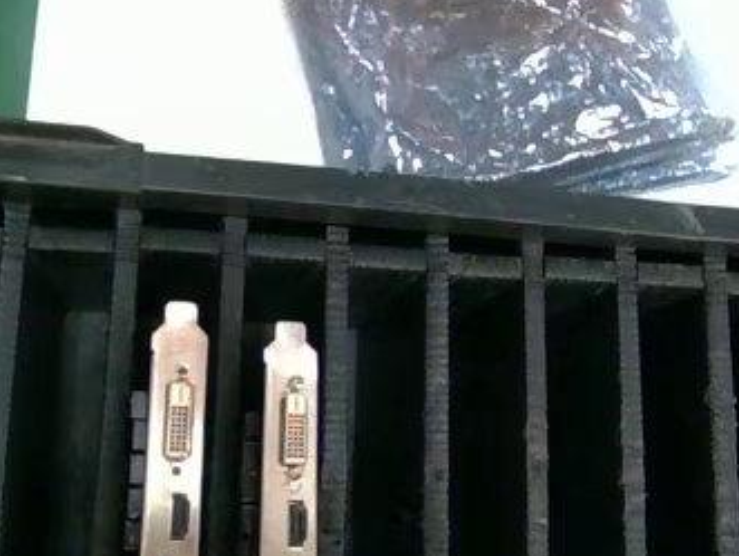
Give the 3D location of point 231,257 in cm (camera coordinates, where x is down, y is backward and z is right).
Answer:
(-0.7, -32.0, -5.1)

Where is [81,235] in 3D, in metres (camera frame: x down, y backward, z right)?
(-0.016, -0.314, -0.106)

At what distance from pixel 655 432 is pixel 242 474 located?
0.186 metres

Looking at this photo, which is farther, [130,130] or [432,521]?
[130,130]

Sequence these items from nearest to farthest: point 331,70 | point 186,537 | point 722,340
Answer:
point 186,537 → point 722,340 → point 331,70

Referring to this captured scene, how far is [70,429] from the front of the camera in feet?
1.293

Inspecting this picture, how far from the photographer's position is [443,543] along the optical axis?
318 mm

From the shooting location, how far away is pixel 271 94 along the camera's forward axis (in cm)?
47.2

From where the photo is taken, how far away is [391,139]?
47.3 cm

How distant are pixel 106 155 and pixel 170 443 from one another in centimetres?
10.1

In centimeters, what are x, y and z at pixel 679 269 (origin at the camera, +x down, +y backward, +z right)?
(-0.3, -36.9, 12.5)

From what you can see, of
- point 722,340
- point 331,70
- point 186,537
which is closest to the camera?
point 186,537

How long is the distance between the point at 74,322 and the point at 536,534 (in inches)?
8.90

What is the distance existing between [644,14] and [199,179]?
12.95 inches

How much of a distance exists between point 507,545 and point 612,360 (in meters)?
0.084

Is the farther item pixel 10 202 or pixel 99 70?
pixel 99 70

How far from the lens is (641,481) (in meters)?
0.345

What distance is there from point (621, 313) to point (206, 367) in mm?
169

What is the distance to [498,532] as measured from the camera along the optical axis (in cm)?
35.0

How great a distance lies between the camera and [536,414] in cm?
34.0

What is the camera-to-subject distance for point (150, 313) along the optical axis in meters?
0.344

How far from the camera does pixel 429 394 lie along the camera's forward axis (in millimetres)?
332

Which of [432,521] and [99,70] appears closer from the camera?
[432,521]
